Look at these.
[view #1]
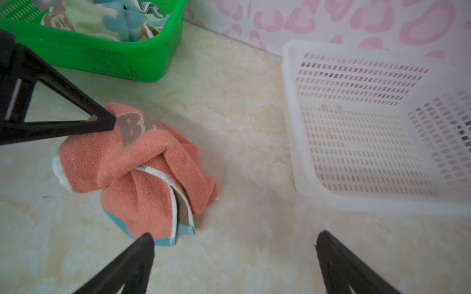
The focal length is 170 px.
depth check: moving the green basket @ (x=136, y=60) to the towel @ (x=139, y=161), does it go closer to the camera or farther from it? Closer
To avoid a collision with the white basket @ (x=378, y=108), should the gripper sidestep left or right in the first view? Left
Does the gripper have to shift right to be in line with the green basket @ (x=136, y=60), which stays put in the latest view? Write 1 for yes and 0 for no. 0
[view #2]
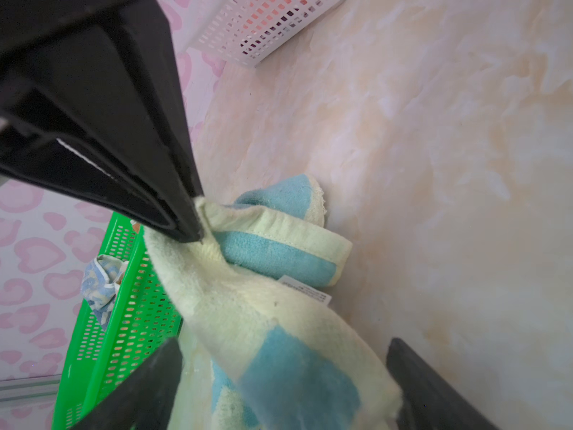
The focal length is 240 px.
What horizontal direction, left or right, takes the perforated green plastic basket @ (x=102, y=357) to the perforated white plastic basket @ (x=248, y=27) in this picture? Right
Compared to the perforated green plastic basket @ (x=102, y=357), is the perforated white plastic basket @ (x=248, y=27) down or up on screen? Up
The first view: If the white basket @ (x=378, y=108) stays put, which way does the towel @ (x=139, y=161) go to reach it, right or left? Right
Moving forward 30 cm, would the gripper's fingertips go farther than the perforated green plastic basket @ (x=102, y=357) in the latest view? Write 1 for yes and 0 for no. 1
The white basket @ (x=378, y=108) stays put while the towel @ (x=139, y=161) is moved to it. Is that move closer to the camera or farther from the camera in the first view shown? Farther
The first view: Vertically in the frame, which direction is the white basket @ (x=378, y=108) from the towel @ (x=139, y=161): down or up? Up
